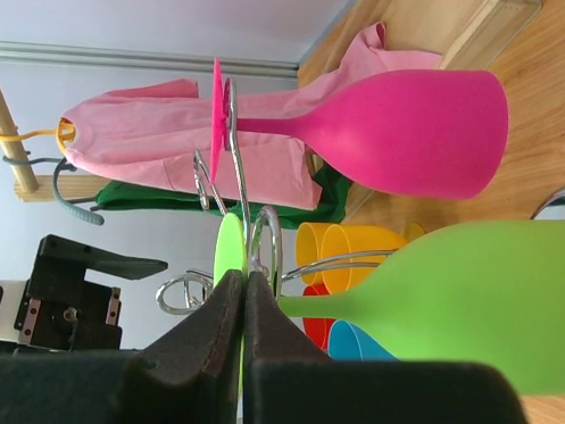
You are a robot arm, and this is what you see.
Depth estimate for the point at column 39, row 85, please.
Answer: 95.3 cm
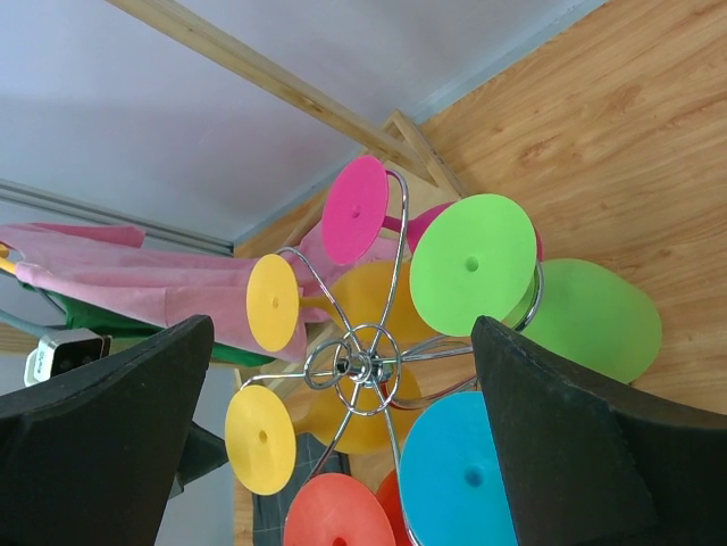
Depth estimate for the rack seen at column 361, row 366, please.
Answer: 27.2 cm
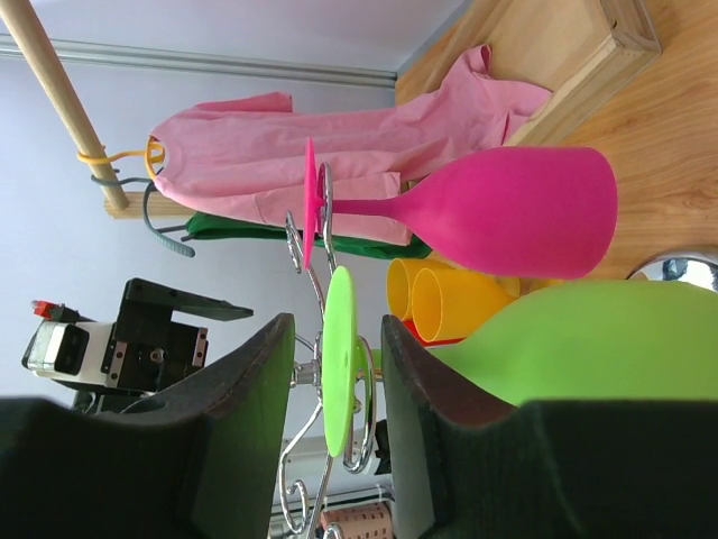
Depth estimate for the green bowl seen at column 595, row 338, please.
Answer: 17.4 cm
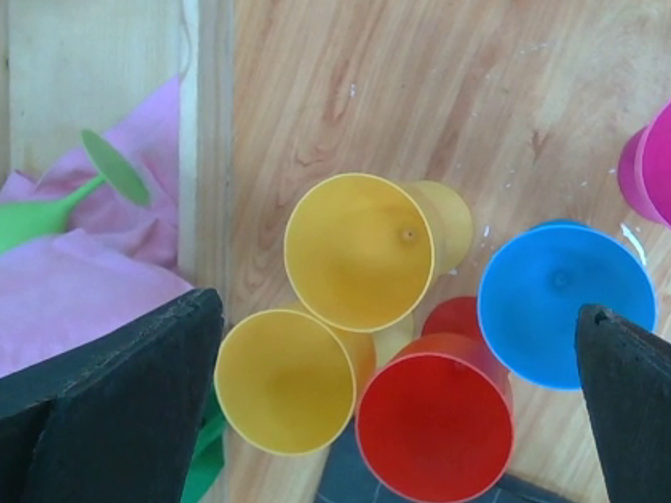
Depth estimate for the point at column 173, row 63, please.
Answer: 53.3 cm
